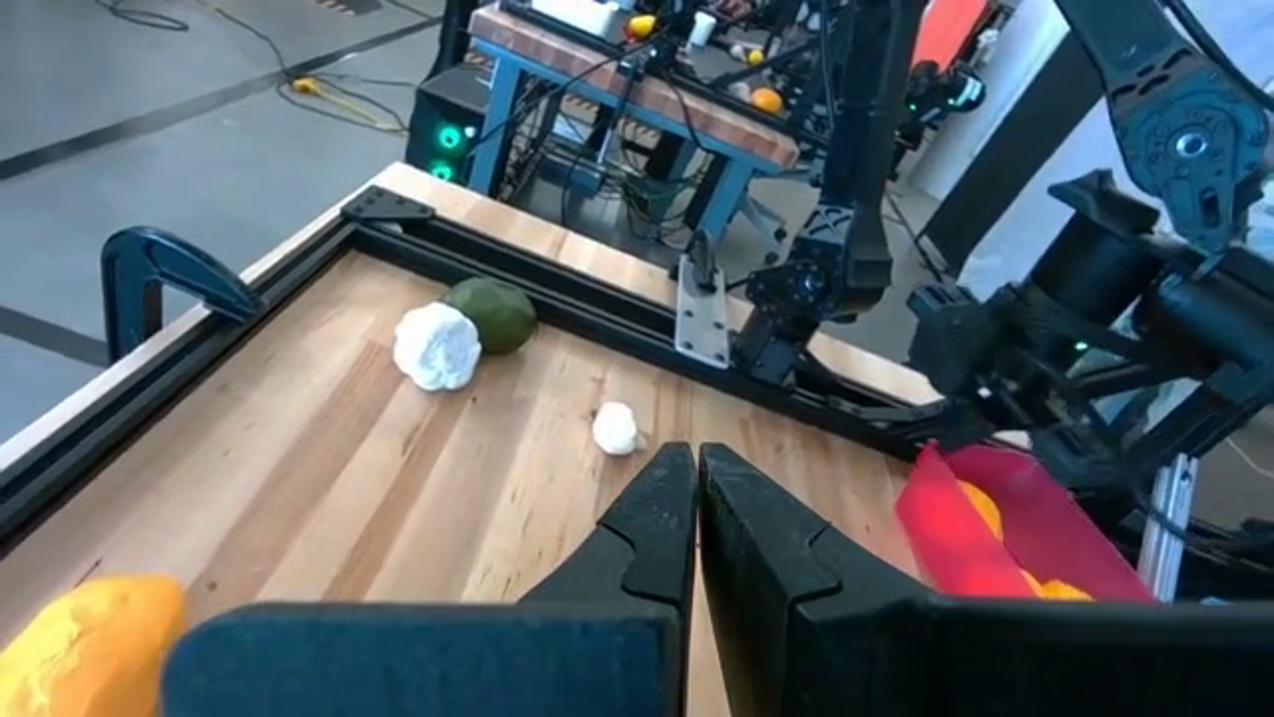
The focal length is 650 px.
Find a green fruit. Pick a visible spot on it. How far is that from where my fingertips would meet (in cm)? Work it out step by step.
Where the fingertips would meet: pixel (701, 477), depth ≈ 11.0 cm
Green fruit: pixel (492, 301), depth ≈ 46.8 cm
Ahead = object depth - fingertip depth = 46.8 - 11.0 = 35.8 cm
Right of the fingertips ≈ -11.8 cm
Down from the fingertips ≈ -6.4 cm
Total distance = sqrt(ahead^2 + right^2 + down^2) = sqrt(35.8^2 + (-11.8)^2 + (-6.4)^2) = 38.2 cm
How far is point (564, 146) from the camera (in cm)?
261.8
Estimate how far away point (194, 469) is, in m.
0.330
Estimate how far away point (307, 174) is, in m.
2.289
